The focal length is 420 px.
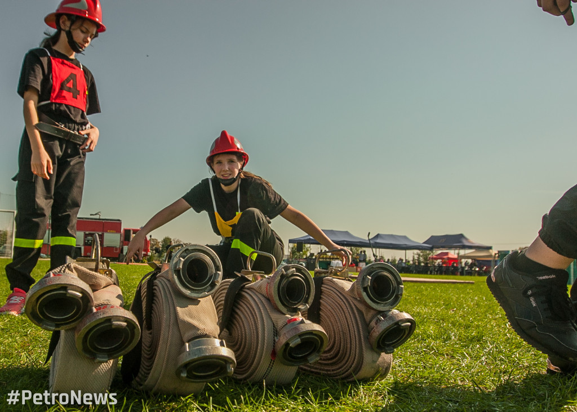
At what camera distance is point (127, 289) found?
5.62 metres

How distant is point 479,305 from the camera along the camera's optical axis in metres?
5.78

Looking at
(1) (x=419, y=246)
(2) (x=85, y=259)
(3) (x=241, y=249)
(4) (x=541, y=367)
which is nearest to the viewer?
(2) (x=85, y=259)

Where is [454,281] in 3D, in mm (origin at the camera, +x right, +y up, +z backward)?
(6136, -2781, -15516)

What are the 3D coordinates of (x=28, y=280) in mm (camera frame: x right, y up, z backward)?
(-1995, -573, -3219)

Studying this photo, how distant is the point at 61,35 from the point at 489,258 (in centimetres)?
5971

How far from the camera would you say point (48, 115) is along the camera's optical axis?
3236 mm

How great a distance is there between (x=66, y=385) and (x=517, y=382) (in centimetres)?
184

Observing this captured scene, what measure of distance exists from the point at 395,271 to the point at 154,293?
960 mm

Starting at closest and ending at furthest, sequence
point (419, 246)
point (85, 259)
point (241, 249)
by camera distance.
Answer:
1. point (85, 259)
2. point (241, 249)
3. point (419, 246)

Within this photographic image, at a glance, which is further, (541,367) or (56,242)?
(56,242)

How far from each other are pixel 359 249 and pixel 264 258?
4092 centimetres

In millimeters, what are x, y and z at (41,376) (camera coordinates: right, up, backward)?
(-1018, -702, -1729)

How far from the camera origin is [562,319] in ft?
6.31

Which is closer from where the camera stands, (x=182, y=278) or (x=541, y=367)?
(x=182, y=278)

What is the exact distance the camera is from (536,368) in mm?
2172

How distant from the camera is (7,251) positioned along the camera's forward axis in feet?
81.1

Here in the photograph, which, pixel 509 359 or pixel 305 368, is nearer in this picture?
pixel 305 368

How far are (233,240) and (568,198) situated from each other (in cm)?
188

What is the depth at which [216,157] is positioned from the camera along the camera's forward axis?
3297mm

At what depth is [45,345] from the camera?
230 centimetres

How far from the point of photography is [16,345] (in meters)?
2.28

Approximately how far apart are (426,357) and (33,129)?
3.00 metres
